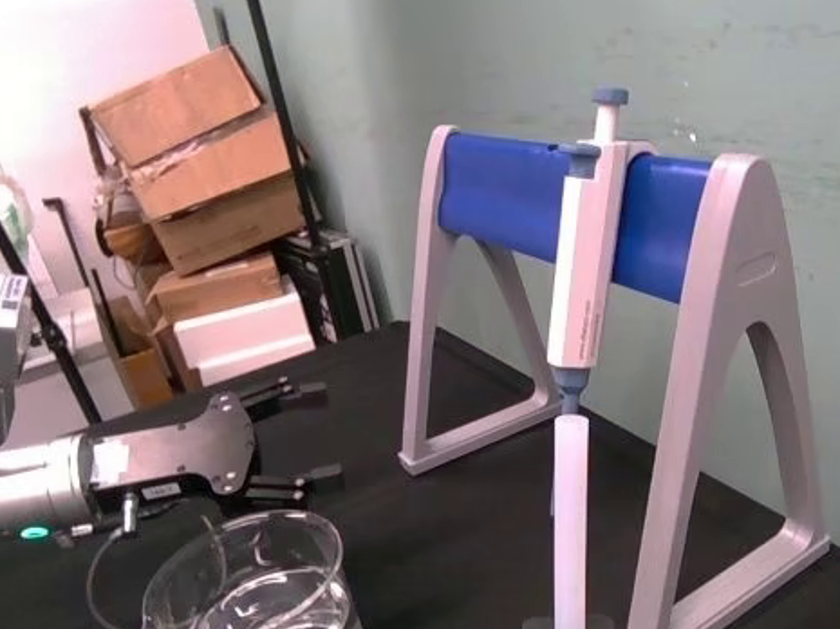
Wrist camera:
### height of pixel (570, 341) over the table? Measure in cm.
17.8 cm.

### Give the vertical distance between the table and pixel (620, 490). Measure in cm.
0.0 cm.

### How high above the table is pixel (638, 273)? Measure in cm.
21.0 cm.

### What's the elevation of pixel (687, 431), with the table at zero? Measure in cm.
14.8 cm.

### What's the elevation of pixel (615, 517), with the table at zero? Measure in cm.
0.0 cm.

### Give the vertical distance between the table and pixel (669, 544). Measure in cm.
8.6 cm.

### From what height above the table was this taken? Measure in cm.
33.6 cm.

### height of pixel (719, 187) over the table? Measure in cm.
25.9 cm.

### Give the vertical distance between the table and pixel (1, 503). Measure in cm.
12.6 cm.

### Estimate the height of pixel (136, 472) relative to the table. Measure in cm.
12.0 cm.

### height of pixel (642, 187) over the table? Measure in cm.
25.2 cm.

